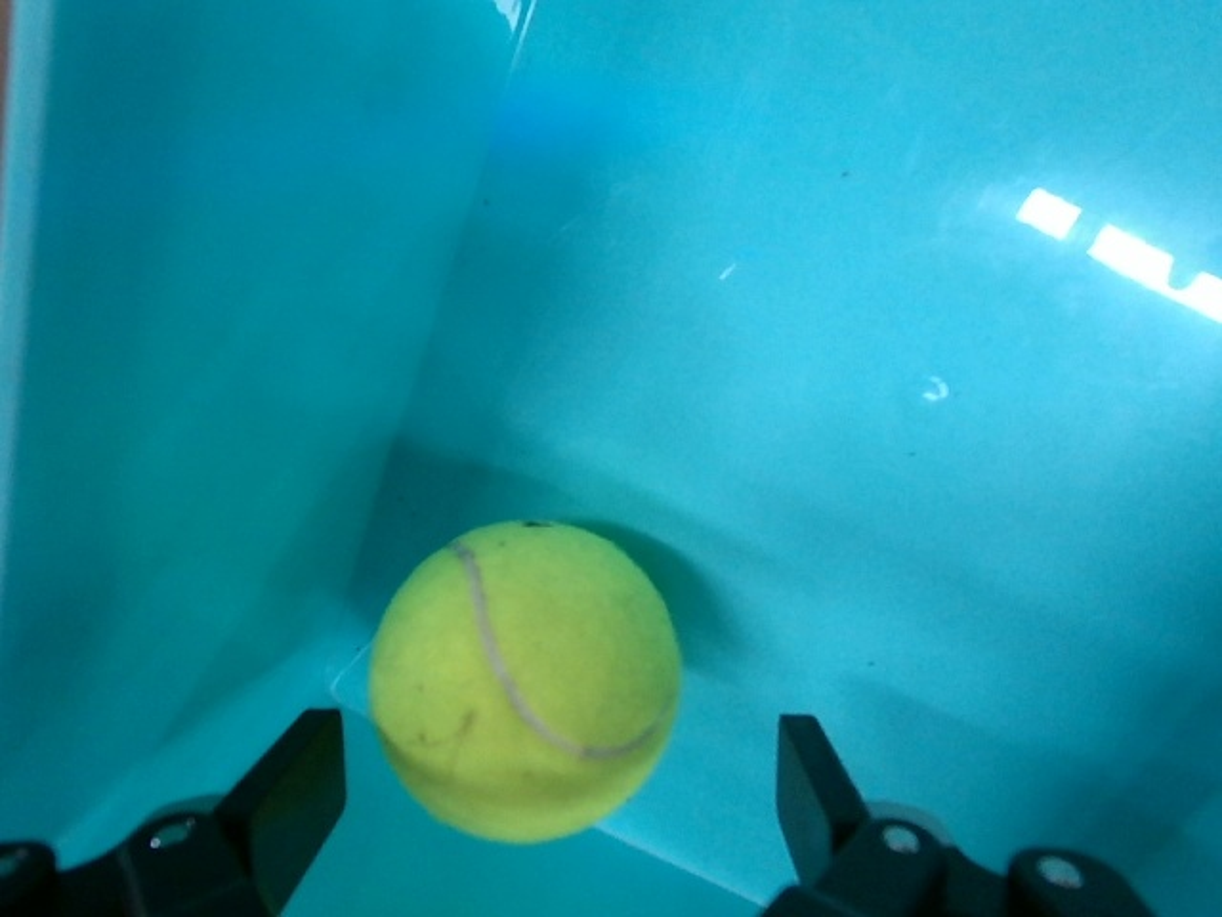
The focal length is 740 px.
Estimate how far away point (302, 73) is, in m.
0.103
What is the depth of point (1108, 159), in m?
0.140
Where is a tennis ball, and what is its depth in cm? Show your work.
Position in the image: (524, 669)
Endpoints: (525, 522), (525, 841)
Apparent size = 841 - 522 = 319 px
Actual size ≈ 6.4 cm
Distance = focal length × actual size / apparent size = 740 × 6.4 / 319 = 14.8 cm
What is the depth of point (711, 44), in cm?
14.6
